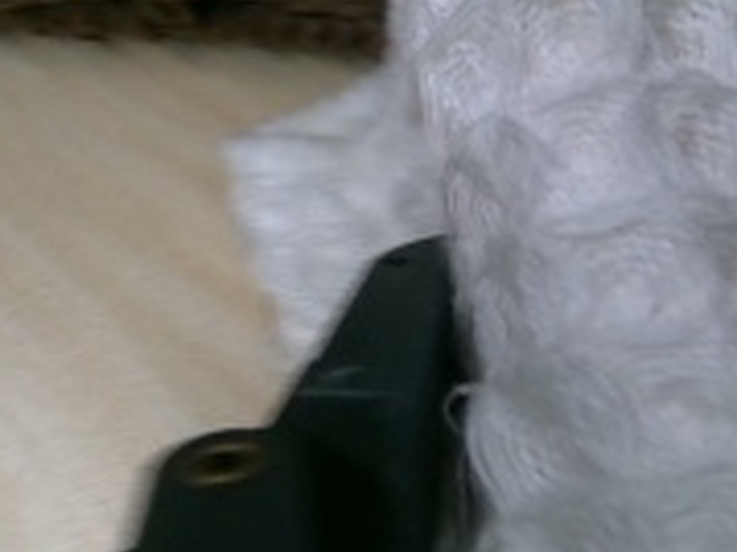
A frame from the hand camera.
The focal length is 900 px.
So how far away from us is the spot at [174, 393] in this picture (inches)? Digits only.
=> 4.7
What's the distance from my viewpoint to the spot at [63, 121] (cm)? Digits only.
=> 13.6
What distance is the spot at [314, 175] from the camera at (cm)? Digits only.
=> 10.8
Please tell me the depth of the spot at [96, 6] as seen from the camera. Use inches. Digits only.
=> 5.0
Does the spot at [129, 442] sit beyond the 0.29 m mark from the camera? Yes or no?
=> No
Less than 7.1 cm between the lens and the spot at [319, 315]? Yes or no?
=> No
